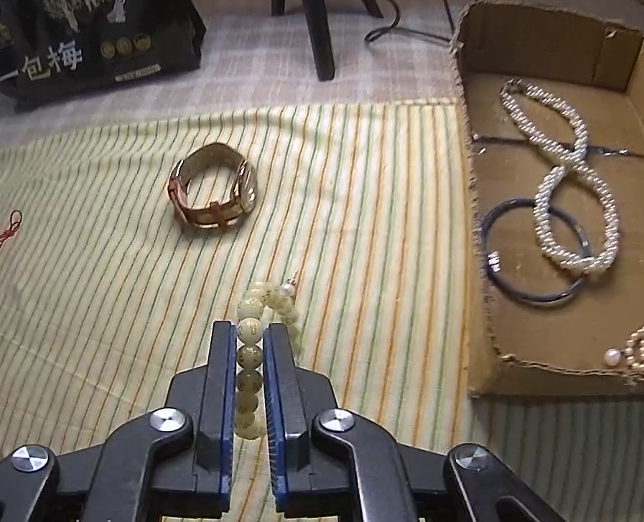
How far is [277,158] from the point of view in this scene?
29.8 centimetres

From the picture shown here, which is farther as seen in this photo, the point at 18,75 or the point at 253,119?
the point at 18,75

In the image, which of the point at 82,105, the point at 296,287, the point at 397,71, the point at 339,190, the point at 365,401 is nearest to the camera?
the point at 365,401

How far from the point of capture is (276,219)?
27.6 cm

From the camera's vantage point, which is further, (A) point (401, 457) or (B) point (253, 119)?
(B) point (253, 119)

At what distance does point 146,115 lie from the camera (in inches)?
13.61

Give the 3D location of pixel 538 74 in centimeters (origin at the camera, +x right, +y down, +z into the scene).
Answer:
(18.2, -14.2, 30.5)

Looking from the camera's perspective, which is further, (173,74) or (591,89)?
(173,74)

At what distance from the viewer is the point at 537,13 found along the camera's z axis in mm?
266

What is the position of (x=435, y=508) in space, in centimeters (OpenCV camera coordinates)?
(2.3, 4.6, 7.2)

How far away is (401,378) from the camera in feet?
0.71

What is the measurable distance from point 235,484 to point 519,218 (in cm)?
21.5

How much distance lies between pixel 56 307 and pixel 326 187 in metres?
0.20

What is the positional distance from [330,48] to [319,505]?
13.76 inches

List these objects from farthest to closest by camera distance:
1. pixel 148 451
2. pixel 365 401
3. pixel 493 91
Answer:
pixel 493 91, pixel 365 401, pixel 148 451

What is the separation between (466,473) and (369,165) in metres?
0.24

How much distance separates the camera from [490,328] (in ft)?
0.52

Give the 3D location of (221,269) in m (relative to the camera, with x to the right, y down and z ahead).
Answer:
(-0.060, 0.006, 0.260)

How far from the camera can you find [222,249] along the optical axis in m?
0.27

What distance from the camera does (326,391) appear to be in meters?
0.10

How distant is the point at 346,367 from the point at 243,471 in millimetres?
74

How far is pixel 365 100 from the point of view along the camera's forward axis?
0.32m

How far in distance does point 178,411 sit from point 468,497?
0.187 feet
